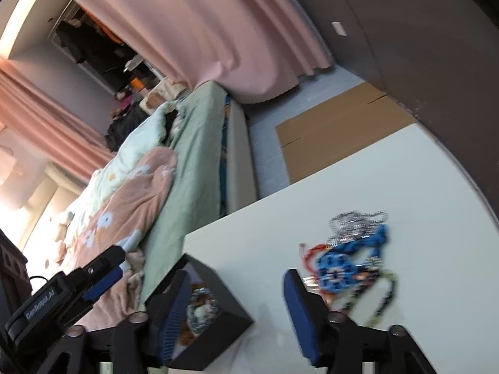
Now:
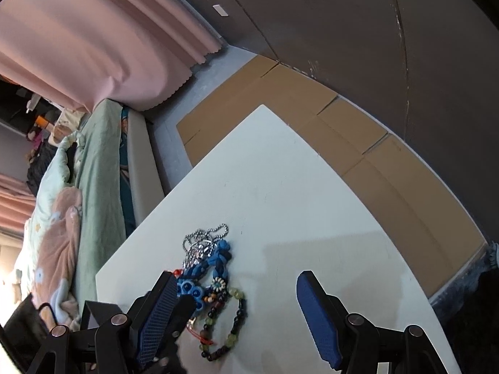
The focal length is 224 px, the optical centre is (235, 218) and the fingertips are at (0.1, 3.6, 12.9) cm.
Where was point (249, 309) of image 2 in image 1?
[398, 292]
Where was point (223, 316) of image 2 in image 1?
[368, 297]
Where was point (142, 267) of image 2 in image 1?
[254, 240]
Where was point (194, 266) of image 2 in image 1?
[348, 243]
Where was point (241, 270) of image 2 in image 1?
[396, 256]
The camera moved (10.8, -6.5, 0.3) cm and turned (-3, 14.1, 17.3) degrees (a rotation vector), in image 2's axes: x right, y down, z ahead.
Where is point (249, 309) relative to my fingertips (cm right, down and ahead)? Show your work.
Match in image 1: (398, 292)
Lens distortion: too large to triangulate
Estimated depth ≈ 19.1 cm
Right of the camera ≈ 1.3 cm
Down from the camera ≈ 8.2 cm
From the fingertips = (right, down, depth) - fingertips = (1.3, 8.2, 19.1) - (0.1, 3.6, 12.9) = (1.2, 4.6, 6.2) cm
Would the fingertips close on that exact spot? no
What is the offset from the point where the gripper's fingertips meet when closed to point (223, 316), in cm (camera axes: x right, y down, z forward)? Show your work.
Match in image 1: (368, 297)
Lens distortion: too large to triangulate
Estimated depth ≈ 20.4 cm
Right of the camera ≈ -1.2 cm
Down from the camera ≈ 9.6 cm
From the fingertips = (right, down, depth) - fingertips = (-1.2, 9.6, 20.4) - (0.1, 3.6, 12.9) = (-1.3, 6.0, 7.5) cm
Would the fingertips close on that exact spot? no
